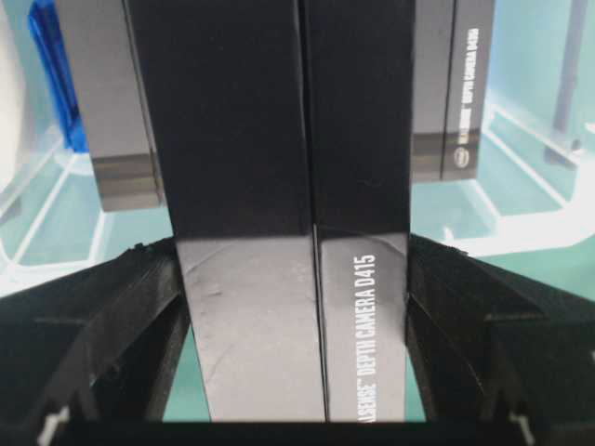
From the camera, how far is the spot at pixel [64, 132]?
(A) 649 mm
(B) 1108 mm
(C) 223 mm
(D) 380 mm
D
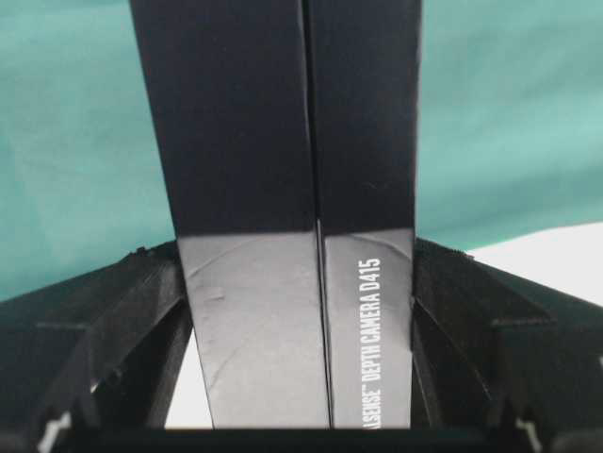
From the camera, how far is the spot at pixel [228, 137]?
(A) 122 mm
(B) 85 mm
A
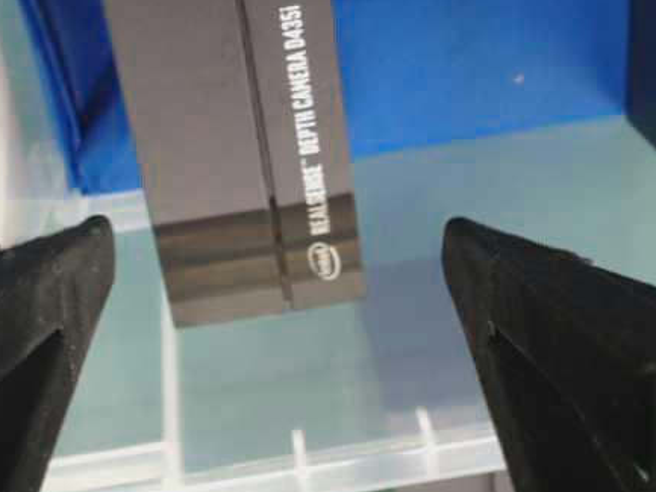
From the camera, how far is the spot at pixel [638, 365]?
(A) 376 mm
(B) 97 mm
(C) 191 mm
B
